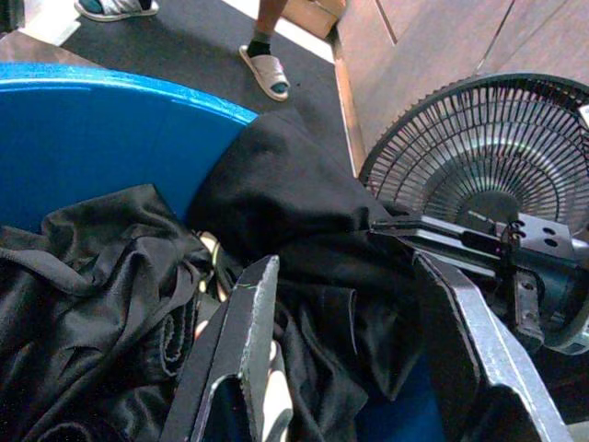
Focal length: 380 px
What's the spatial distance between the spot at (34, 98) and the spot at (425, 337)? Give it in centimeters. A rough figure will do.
Best guess: 19 centimeters.
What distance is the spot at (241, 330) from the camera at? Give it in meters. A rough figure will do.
The spot at (241, 330) sits about 0.08 meters away.
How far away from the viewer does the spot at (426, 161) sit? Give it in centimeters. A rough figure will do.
The depth is 45 centimeters.
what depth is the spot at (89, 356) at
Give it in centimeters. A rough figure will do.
Somewhere near 17 centimeters.
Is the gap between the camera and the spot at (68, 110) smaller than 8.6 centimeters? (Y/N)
N
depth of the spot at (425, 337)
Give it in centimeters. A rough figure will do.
Approximately 9 centimeters.
